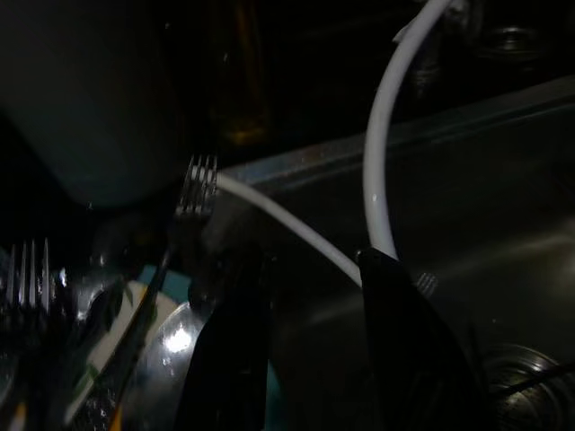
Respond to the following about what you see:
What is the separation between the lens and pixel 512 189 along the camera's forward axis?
1.378 ft

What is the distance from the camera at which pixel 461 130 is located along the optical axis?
35.4 cm

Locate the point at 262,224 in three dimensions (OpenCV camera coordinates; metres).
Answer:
(-0.025, 0.013, 0.315)

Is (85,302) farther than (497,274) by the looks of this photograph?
No

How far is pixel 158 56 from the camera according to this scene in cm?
25.3

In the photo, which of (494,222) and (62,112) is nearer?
(62,112)

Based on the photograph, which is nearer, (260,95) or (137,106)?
(137,106)

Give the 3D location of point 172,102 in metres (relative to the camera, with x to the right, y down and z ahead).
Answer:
(-0.089, -0.081, 0.277)

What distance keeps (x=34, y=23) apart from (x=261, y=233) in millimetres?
202

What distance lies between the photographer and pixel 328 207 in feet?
1.129

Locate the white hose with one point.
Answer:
[382, 153]

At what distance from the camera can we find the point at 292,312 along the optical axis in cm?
40.3

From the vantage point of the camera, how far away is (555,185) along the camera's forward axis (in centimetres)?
43.6

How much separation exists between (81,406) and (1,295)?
6.1cm

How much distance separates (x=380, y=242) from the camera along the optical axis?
185 millimetres

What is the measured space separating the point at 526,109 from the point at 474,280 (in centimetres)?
20.3

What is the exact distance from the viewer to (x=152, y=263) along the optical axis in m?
0.188

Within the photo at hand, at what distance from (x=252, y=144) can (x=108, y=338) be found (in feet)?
0.716
